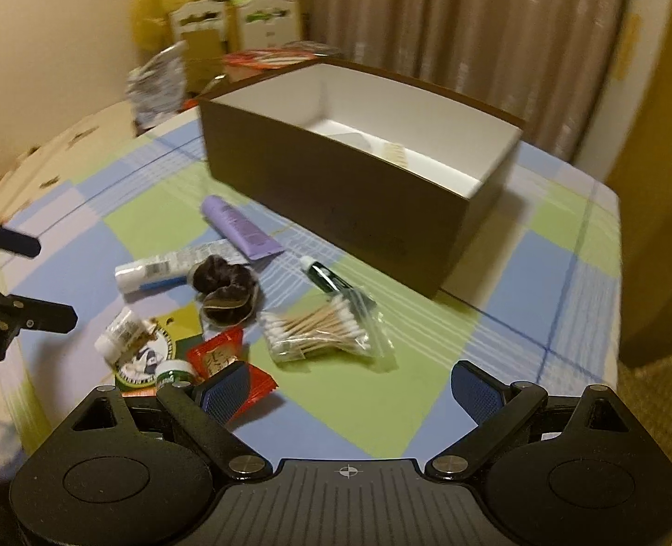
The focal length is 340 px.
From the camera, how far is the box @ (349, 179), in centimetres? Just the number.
29.1
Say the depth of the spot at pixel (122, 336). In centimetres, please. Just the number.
24.7
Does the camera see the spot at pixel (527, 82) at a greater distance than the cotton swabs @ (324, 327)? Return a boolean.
true
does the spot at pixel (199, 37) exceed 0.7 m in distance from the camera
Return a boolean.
true
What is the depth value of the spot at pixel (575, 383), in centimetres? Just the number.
25.4
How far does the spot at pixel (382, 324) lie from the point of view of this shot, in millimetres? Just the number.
291
